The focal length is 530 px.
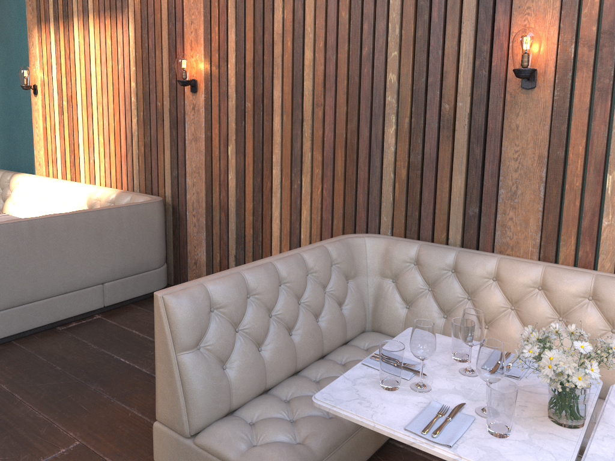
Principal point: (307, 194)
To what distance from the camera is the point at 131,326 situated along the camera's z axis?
4058mm

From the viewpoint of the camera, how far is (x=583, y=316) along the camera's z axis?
264cm

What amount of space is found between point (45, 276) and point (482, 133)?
125 inches

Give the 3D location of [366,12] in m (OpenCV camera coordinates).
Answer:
(0.38, -1.19, 3.47)

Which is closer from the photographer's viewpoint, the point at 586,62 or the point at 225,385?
the point at 225,385

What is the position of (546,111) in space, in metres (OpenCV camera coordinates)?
(1.30, -0.45, 2.89)

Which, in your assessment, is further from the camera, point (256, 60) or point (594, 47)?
point (256, 60)

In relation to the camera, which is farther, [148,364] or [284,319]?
[148,364]

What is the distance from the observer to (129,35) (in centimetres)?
502

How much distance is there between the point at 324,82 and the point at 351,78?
0.77ft

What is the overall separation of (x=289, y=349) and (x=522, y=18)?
2177 millimetres

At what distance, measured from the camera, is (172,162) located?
15.8 ft

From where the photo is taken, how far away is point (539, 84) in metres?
2.90

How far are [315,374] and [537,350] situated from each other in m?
1.38

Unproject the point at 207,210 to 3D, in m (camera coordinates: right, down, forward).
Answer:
(-0.87, 0.14, 4.61)

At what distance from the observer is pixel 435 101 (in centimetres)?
325

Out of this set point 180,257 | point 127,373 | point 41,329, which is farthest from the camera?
point 180,257

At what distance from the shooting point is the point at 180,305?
226cm

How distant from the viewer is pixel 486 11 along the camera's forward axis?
118 inches

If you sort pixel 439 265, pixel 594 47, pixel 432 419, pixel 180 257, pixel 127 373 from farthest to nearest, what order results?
1. pixel 180 257
2. pixel 127 373
3. pixel 439 265
4. pixel 594 47
5. pixel 432 419

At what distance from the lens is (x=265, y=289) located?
8.70 ft

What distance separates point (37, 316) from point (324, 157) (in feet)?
7.80

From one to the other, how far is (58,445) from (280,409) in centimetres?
115
